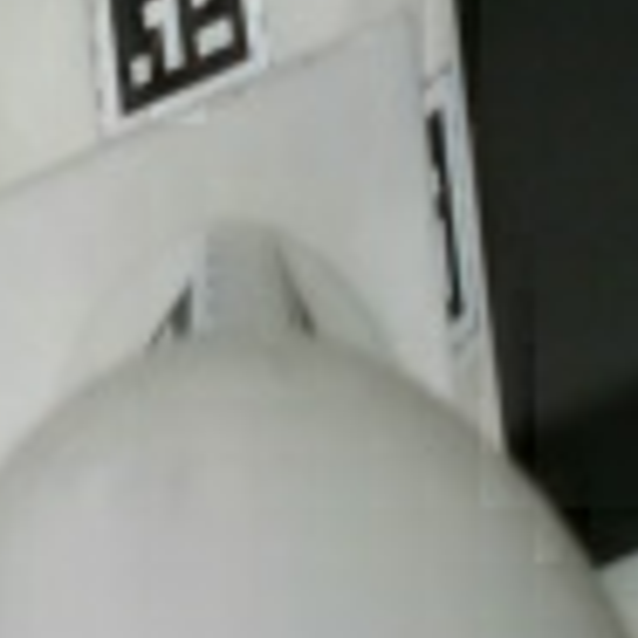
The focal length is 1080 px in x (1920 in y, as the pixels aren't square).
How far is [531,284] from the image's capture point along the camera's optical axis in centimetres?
19.9

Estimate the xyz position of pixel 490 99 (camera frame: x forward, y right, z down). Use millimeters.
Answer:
(193, 29, -21)

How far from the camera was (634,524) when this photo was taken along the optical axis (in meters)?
0.207

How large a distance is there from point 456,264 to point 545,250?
2.2 cm

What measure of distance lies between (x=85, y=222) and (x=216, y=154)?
1.6cm

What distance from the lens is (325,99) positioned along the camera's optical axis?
0.125m

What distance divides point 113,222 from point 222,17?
0.047 metres

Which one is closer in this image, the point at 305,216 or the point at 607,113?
the point at 305,216

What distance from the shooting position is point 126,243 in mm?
125

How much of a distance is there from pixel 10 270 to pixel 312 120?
0.037m

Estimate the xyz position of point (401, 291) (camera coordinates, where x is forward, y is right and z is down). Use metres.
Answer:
(0.129, 0.009, -0.002)

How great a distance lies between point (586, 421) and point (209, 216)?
0.100 metres

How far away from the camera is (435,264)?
0.130 metres

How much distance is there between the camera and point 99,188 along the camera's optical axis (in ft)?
0.407

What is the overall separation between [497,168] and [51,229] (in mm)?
94

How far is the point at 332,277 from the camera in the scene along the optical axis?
127 mm

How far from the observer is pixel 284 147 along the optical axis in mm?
125

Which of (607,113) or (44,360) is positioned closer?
(44,360)

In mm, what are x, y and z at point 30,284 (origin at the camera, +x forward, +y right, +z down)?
(125, -34, -2)

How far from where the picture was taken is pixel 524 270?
198 millimetres
